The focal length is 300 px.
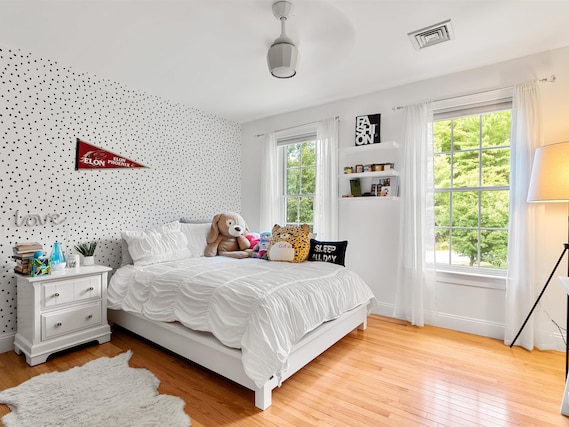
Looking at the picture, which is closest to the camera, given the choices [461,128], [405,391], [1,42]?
[405,391]

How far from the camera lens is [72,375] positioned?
6.69 ft

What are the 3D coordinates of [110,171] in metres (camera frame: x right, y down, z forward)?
(-1.79, -0.43, 3.07)

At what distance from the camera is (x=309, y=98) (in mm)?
3613

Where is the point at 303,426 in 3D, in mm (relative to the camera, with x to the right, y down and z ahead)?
(99, 1129, 1602)

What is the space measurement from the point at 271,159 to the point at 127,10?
7.99ft

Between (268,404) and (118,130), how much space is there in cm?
293

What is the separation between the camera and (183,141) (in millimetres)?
3772

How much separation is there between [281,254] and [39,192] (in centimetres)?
220

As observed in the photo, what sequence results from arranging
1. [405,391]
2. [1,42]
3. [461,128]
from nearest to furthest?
[405,391], [1,42], [461,128]

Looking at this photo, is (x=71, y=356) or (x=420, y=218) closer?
(x=71, y=356)

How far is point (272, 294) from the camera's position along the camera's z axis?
1902mm

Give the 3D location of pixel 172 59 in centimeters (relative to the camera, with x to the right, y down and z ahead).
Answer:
(-99, -135, 264)

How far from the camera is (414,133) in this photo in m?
3.09

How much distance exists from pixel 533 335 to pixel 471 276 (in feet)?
2.03

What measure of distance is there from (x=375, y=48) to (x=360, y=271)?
2.27 m

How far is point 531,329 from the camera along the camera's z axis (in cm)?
252

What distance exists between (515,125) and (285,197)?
8.53 ft

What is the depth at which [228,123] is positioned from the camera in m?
4.42

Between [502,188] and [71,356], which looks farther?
[502,188]

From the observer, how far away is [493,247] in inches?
115

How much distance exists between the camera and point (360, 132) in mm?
3444
